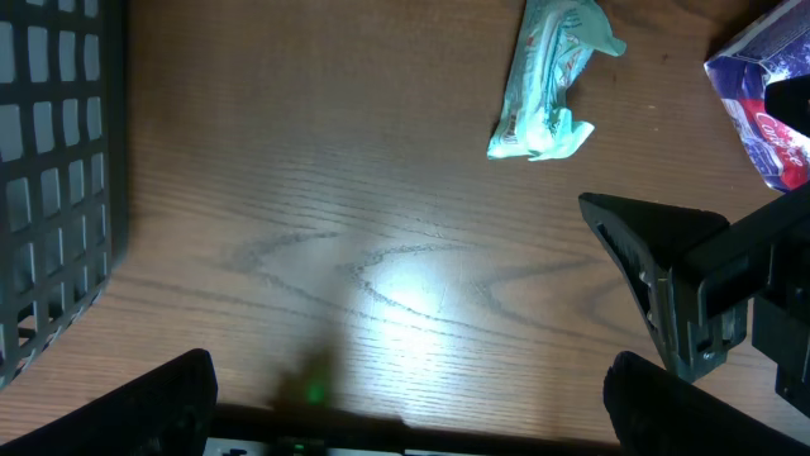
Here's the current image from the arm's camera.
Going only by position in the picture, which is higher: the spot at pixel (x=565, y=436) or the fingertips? The fingertips are higher in the picture.
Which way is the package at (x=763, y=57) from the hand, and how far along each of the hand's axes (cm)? To touch the package at (x=763, y=57), the robot must shift its gripper 22.3 cm to the right, 5.6 cm up and 20.7 cm forward.
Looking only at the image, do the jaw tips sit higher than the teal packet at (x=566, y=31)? No.
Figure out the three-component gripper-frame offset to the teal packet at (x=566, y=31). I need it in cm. To bring the fingertips to the teal packet at (x=566, y=31), the gripper must move 9.5 cm to the right, 7.1 cm up and 20.3 cm forward.
